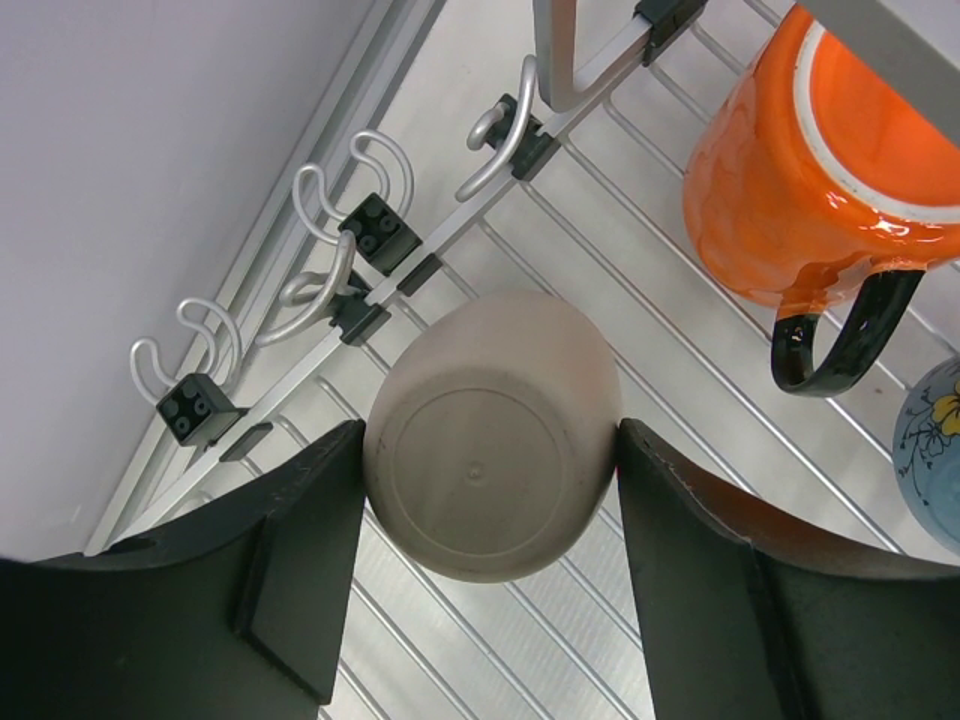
Could you estimate how far the orange mug at [821, 186] is from the camera? In cm, please. Roughly is fine. 15 centimeters
How far does the light blue mug at [927, 420] lie from the point of view of this shot? In cm, please. Roughly is fine. 20 centimeters
Left of the end effector or right of it, where's the orange mug at [821, 186]? right
For alignment with the light blue mug at [927, 420], what lateral step should the arm take? In cm, please. Roughly is fine. 15 centimeters right
